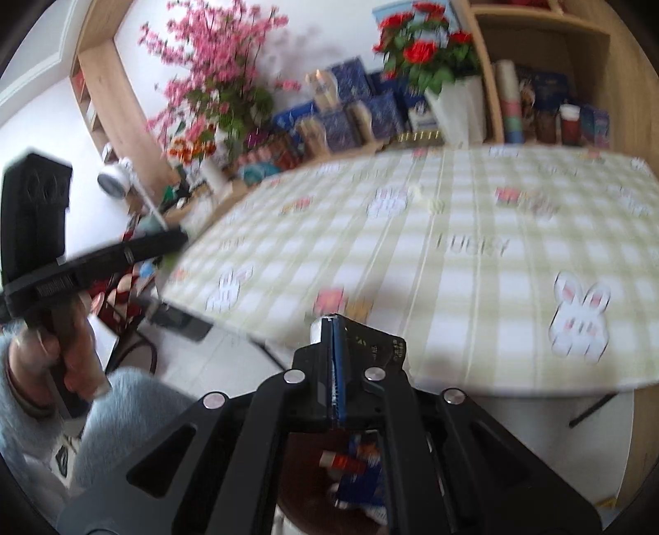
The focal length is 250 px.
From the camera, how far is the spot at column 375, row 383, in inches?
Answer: 2.9 inches
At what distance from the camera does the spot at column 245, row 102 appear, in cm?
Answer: 95.2 centimeters
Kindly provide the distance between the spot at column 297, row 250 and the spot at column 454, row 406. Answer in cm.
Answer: 36.3 centimeters
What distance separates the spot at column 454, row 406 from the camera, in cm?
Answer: 6.1 centimeters
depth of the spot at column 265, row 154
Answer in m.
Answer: 0.833 meters
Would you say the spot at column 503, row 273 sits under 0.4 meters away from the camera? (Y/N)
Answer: Y
